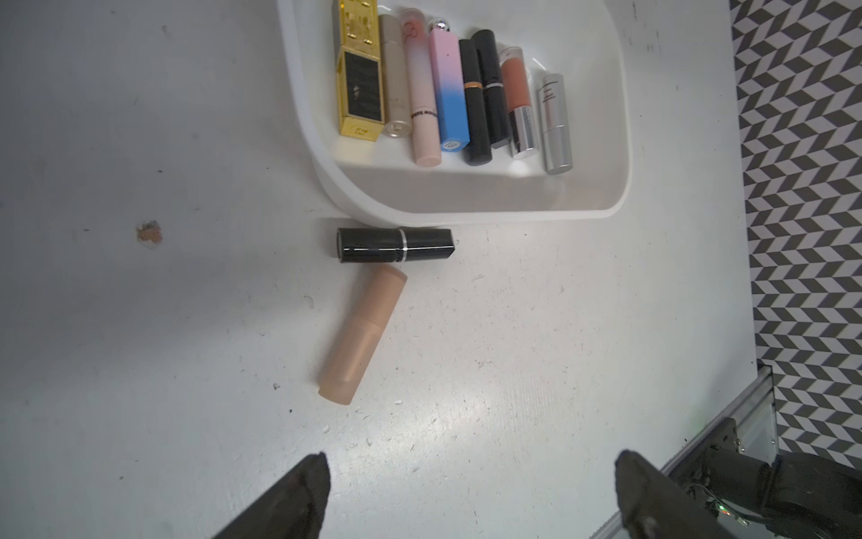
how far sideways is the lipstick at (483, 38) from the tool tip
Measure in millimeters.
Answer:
That's 21 millimeters right.
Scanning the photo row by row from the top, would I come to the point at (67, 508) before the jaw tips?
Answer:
No.
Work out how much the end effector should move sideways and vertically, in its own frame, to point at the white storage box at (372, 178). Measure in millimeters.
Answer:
Move 59 millimeters left and 58 millimeters up.
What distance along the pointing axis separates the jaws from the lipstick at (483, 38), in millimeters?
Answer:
242 millimeters in the pointing direction.
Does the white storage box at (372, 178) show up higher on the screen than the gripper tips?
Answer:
Yes.
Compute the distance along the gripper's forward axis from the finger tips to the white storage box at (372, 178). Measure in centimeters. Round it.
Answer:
16 centimeters or so.
